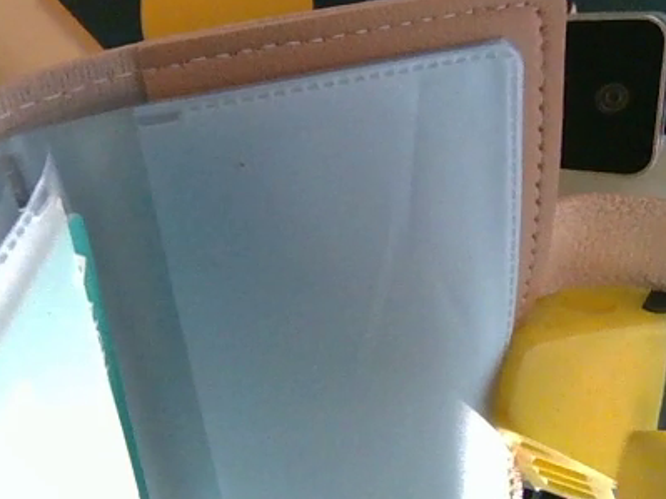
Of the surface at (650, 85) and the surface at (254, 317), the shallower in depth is the surface at (254, 317).
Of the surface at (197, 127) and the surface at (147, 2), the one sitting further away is the surface at (147, 2).
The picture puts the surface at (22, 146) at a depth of 80 mm.
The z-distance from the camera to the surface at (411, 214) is 90 mm.
